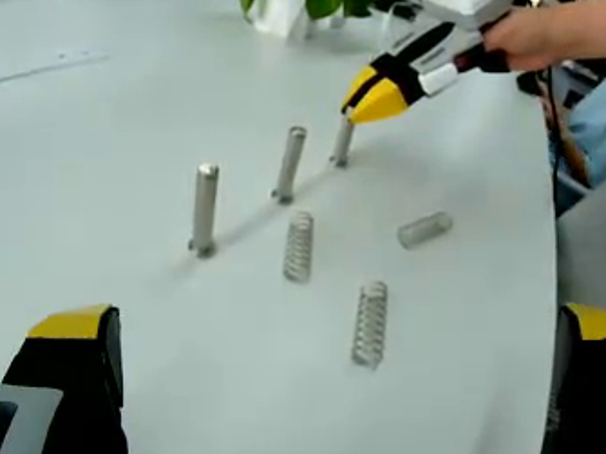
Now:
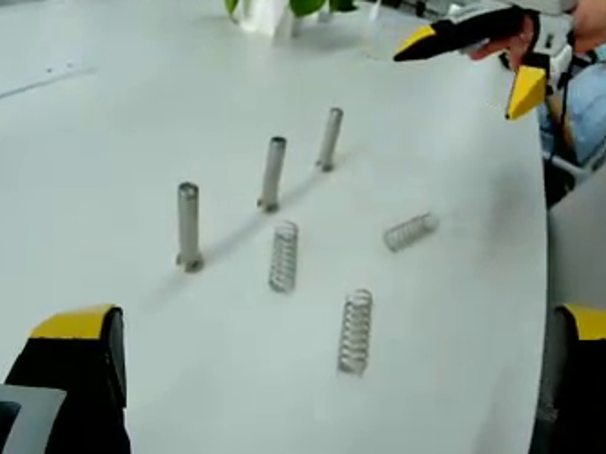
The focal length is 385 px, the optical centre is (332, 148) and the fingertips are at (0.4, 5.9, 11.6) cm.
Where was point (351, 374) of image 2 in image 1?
[365, 366]
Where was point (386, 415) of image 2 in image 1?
[398, 408]
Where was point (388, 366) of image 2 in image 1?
[399, 359]
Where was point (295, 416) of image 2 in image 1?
[307, 407]
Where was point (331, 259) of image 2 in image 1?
[346, 252]
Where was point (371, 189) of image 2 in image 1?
[386, 186]
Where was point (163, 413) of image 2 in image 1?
[168, 399]
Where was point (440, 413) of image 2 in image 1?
[452, 409]
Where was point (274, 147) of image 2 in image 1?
[293, 137]
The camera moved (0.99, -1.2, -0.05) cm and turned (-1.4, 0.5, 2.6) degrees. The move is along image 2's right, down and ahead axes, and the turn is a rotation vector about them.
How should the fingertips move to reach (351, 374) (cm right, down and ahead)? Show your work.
Same point in image 1: (365, 366)
Lens distortion: too large to triangulate
Depth: about 17.6 cm
Right of the camera: about 1.0 cm
Down from the camera: about 11.8 cm
From the fingertips = (right, down, depth) - fingertips = (1.0, 11.8, 17.6) - (0.4, 5.9, 11.6) = (0.6, 5.9, 6.0) cm
Between the fingers? no
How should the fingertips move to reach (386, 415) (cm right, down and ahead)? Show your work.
Same point in image 1: (398, 408)
Lens distortion: too large to triangulate
Depth: about 15.6 cm
Right of the camera: about 2.7 cm
Down from the camera: about 13.2 cm
From the fingertips = (right, down, depth) - fingertips = (2.7, 13.2, 15.6) - (0.4, 5.9, 11.6) = (2.3, 7.3, 4.0) cm
Between the fingers? no
